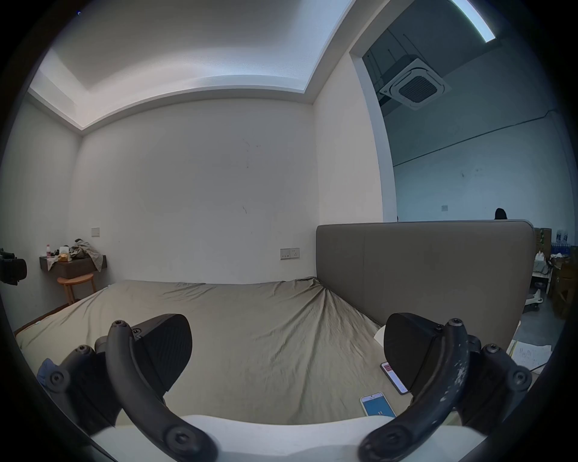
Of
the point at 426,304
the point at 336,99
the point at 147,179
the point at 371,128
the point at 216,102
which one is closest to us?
the point at 426,304

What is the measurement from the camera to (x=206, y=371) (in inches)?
16.37

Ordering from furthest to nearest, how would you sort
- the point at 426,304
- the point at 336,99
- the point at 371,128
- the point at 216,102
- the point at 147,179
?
the point at 216,102 > the point at 147,179 > the point at 336,99 > the point at 371,128 > the point at 426,304

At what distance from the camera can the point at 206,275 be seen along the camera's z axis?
4.488ft

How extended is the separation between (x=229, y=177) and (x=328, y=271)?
45.48 inches

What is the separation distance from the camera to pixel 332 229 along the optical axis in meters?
1.189

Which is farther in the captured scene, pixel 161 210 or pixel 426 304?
pixel 161 210

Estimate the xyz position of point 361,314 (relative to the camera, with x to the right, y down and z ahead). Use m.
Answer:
(0.404, 0.462, 0.824)

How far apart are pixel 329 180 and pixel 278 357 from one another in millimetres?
1263

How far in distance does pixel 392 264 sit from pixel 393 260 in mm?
17

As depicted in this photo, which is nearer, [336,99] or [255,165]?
[336,99]

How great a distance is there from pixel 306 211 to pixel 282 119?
0.988 m

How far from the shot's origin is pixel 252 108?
143.1cm

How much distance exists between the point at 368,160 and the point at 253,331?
3.550ft

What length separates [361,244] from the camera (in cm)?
84.9

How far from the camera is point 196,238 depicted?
4.425 feet

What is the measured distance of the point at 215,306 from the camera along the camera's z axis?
95.4 cm

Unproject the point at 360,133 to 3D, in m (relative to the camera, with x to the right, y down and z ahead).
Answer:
(0.437, -0.604, 0.880)

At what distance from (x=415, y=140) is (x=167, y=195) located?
6.335 metres

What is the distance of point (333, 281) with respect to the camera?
117.6 centimetres

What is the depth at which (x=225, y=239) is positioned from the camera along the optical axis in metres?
1.407

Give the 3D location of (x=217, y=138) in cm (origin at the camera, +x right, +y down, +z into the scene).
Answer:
(-67.4, -87.2, 136.9)

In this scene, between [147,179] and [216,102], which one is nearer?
[147,179]
